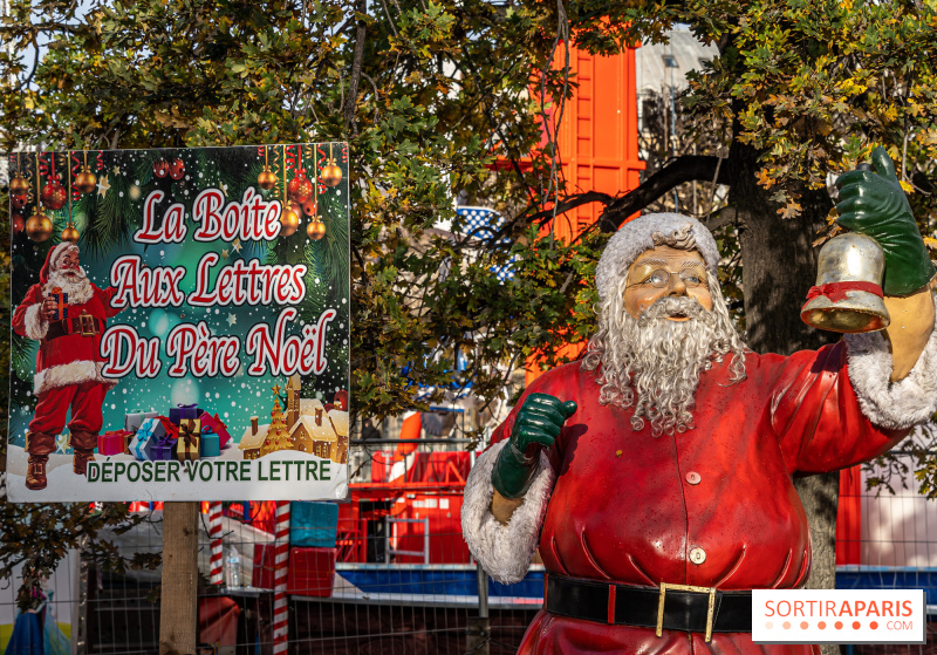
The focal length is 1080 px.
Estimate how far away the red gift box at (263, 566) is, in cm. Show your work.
Endpoints: (263, 543), (262, 588)
Real size ≈ 29.9 cm
Size in the image = √((263 - 262)² + (588 - 543)²) = 45 px
Depth = focal length · real size / size in the image = 1080 · 29.9 / 45 = 717.6 cm
